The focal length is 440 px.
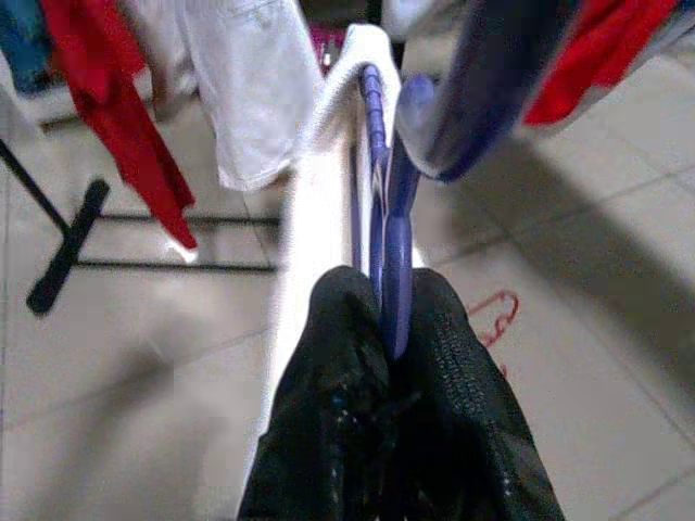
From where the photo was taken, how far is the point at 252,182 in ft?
2.067

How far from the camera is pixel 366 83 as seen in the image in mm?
138

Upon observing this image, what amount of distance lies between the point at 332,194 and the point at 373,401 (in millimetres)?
100

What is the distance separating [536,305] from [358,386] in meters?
1.018

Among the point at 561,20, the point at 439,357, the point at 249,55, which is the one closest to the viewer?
the point at 561,20

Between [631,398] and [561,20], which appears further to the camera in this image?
[631,398]

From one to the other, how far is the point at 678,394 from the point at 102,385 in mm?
1116

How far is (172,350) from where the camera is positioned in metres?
0.869

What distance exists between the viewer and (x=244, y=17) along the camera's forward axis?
471 mm

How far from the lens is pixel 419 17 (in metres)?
0.645

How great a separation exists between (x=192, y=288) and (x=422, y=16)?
69.1 centimetres

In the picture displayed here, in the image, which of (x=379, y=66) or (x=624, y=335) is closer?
(x=379, y=66)

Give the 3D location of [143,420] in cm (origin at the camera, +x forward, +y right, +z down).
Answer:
(79.9, -37.2, 30.1)

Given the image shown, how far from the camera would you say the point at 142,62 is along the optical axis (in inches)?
20.68

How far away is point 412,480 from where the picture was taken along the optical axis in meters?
0.061

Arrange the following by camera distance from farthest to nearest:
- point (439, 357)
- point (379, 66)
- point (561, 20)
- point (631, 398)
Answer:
1. point (631, 398)
2. point (379, 66)
3. point (439, 357)
4. point (561, 20)

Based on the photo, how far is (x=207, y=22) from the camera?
0.489 meters

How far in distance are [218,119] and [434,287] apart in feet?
1.837

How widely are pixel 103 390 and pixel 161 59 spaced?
61.3 cm

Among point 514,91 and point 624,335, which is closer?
point 514,91

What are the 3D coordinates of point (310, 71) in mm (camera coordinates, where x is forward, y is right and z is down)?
(519, -45, -217)

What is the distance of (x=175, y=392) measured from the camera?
0.823 meters

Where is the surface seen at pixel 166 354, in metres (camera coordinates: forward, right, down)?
(0.865, -0.357, 0.195)
